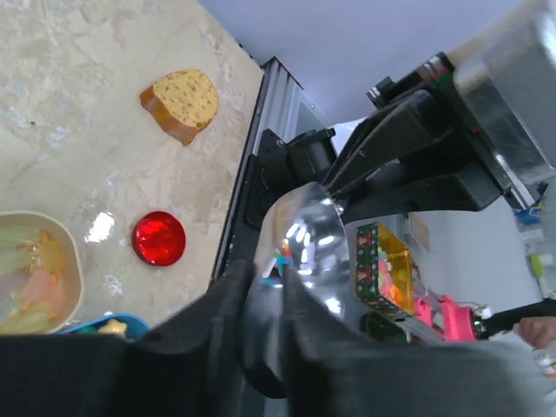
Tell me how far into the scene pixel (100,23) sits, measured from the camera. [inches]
17 inches.

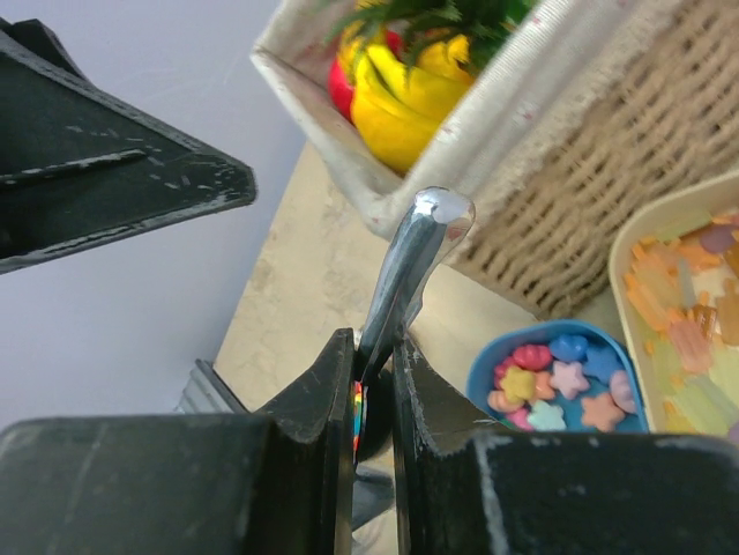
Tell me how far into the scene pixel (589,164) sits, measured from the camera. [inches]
9 inches.

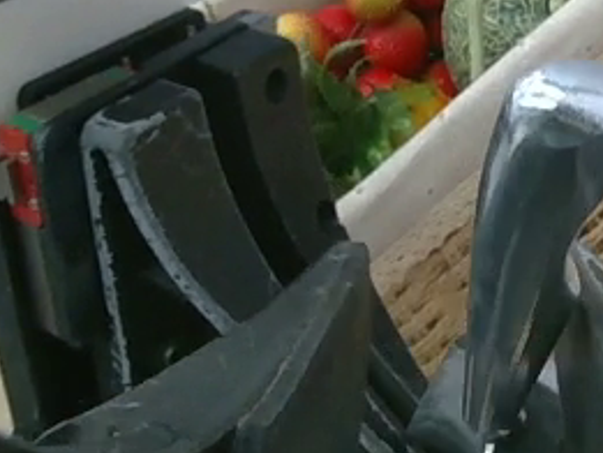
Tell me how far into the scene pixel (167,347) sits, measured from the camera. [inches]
8 inches.

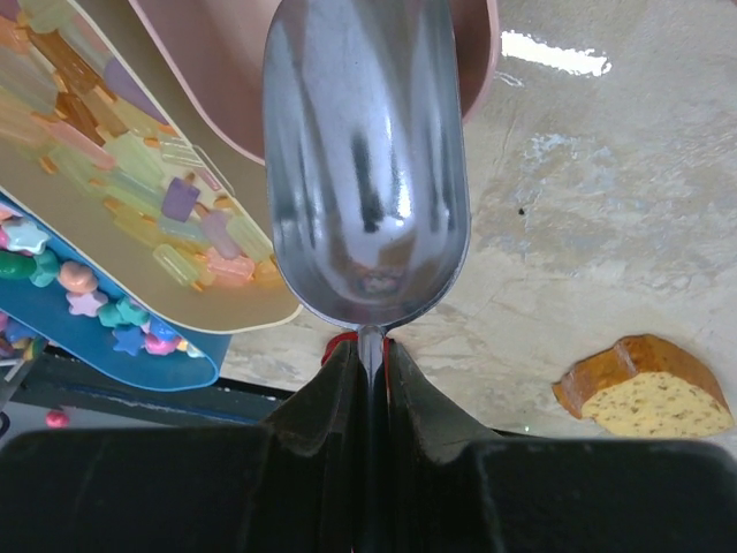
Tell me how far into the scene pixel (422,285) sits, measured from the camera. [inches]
5 inches.

